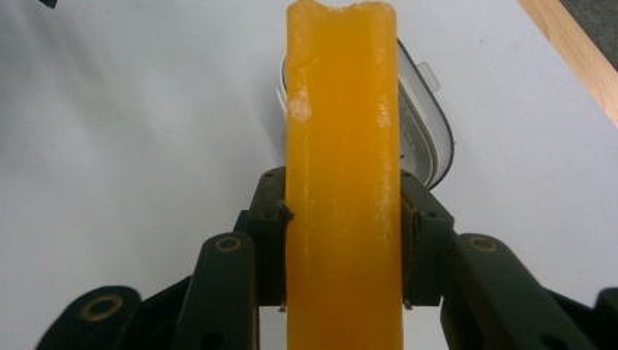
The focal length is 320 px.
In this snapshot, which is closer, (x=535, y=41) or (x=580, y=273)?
(x=580, y=273)

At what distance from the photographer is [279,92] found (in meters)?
0.245

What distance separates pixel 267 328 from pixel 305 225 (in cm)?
16.3

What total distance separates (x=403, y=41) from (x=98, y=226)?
280 millimetres

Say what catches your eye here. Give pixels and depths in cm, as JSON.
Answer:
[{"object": "thick orange sponge-like slab", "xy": [340, 181], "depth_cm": 8.3}]

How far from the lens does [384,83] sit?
8.4 centimetres

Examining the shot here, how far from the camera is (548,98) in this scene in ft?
0.876

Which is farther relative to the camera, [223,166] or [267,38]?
[267,38]

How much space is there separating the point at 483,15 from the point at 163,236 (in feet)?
1.065

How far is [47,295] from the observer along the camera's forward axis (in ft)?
0.698

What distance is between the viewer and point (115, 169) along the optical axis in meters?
0.233

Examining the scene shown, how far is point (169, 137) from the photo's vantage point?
241 mm

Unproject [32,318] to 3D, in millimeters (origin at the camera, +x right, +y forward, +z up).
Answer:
(-183, 210, -96)

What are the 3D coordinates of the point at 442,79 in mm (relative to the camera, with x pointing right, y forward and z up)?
(113, 266, 80)

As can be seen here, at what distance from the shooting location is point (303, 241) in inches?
3.24

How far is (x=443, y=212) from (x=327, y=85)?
44 mm

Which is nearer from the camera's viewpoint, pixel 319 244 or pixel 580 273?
pixel 319 244

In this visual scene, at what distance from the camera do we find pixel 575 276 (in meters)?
0.236
